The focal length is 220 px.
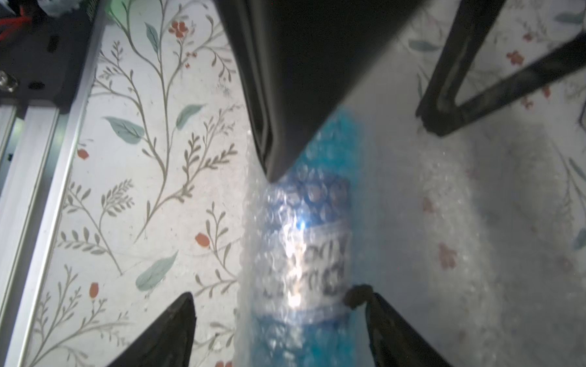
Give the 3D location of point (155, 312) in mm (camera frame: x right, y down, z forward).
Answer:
(-86, 75, 133)

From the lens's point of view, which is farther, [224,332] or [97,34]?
[97,34]

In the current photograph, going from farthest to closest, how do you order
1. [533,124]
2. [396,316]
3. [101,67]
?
[533,124], [101,67], [396,316]

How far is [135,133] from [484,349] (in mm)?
281

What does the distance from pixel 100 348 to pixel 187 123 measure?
143mm

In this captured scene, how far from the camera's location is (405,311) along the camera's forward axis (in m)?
0.152

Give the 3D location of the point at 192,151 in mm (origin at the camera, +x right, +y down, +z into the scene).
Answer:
(-75, -22, 159)

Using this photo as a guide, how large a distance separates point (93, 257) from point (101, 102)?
0.106m

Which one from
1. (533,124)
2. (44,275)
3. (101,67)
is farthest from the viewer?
(533,124)

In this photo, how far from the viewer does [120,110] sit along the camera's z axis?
0.160m

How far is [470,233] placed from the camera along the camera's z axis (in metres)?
0.172

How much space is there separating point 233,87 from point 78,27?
5.02 inches

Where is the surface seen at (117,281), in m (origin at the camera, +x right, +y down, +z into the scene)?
(-0.111, 0.058, 0.134)

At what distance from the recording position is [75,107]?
156 millimetres

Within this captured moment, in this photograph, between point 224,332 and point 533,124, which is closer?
point 224,332

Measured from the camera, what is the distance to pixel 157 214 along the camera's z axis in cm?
14.6

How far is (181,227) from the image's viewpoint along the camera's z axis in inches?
5.76

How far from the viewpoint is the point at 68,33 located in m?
0.161

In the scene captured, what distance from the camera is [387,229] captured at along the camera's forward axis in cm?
16.4

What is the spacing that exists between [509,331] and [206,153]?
242 millimetres

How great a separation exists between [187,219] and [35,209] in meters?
0.098

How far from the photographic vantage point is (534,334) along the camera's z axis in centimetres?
16.0

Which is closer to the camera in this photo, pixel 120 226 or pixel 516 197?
pixel 120 226
